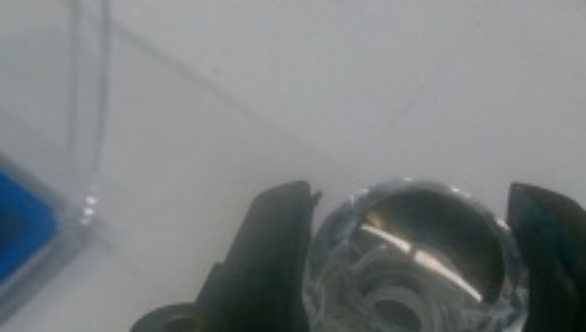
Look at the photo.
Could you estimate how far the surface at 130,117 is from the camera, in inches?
8.7 in
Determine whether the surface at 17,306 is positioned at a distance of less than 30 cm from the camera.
yes
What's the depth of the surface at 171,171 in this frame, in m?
0.208 m
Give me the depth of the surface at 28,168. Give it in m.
0.208 m
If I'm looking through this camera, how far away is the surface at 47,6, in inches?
10.1 in
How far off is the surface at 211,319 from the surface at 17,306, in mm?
126 mm
